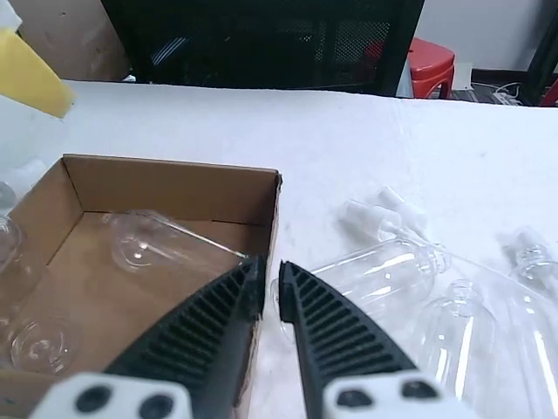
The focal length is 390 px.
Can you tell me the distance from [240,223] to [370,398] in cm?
24.1

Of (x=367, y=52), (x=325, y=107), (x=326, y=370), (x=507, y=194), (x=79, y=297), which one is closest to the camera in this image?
(x=326, y=370)

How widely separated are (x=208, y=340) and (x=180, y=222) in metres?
0.225

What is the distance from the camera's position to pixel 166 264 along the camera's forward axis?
0.282m

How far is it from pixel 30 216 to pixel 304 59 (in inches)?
17.63

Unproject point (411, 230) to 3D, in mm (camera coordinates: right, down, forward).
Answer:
(106, 20, 304)

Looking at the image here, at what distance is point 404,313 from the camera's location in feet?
0.823

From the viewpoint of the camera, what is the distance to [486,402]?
8.29 inches

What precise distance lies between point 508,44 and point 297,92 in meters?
1.626

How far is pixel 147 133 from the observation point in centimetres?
41.6

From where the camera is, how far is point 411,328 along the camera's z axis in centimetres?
24.3

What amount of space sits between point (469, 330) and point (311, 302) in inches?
7.06

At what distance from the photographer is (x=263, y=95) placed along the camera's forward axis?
1.546ft

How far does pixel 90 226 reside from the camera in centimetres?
30.7

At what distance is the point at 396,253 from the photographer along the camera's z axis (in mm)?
287

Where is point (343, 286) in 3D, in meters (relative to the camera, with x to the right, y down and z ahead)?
(0.047, 0.055, 0.266)

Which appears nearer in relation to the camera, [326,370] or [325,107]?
[326,370]

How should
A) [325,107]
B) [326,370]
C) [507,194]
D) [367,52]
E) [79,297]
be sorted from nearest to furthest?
[326,370] → [79,297] → [507,194] → [325,107] → [367,52]

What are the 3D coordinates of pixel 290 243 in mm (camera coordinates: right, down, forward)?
(13, 30, 293)

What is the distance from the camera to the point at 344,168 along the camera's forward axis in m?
0.363

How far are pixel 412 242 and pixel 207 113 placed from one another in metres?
0.267

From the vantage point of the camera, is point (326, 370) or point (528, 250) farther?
point (528, 250)

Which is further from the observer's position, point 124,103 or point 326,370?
point 124,103
